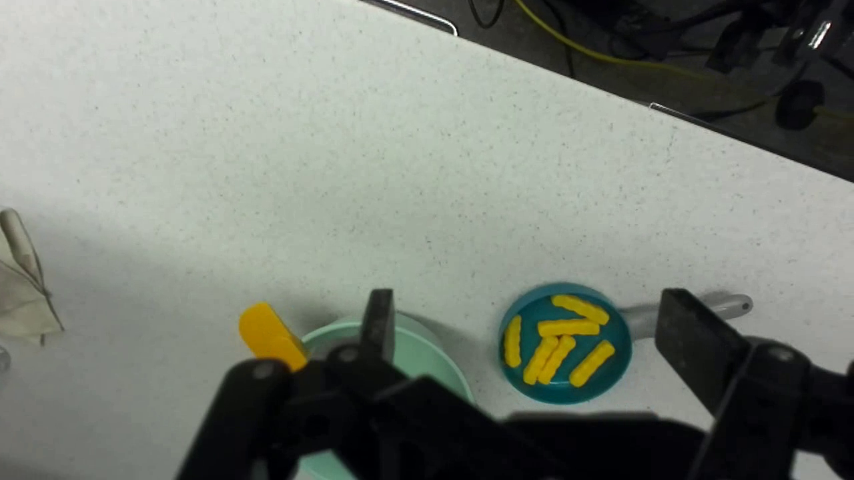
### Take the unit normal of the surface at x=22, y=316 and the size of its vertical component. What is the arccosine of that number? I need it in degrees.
3

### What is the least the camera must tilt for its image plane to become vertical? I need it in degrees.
70

